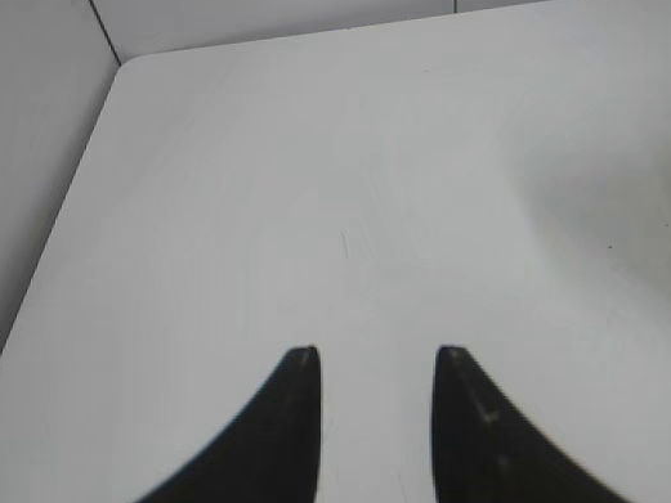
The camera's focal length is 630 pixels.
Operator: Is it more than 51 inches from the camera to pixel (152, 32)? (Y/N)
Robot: N
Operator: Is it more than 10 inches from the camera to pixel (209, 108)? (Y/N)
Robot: Y
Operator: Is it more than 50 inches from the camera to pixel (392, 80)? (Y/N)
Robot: N
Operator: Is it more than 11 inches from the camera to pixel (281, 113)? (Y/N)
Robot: Y
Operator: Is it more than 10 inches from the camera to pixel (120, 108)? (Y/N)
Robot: Y
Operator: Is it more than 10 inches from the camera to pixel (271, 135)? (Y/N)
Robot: Y
